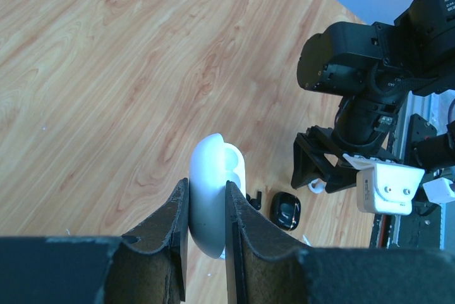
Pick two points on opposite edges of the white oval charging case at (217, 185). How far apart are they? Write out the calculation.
True span ≈ 6.2 cm
Edge pixels: (216, 258), (218, 133)
Apparent span = √((218 − 216)² + (258 − 133)²) = 125 px
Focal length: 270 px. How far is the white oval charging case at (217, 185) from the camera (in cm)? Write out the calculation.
Distance from the camera = focal length × true span / apparent span = 270 × 6.2 / 125 = 13.4 cm
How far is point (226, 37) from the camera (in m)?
0.47
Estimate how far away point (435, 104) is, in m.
0.64
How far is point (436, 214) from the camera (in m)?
0.52
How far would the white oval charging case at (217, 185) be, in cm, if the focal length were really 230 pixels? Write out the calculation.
Distance from the camera = focal length × true span / apparent span = 230 × 6.2 / 125 = 11.4 cm
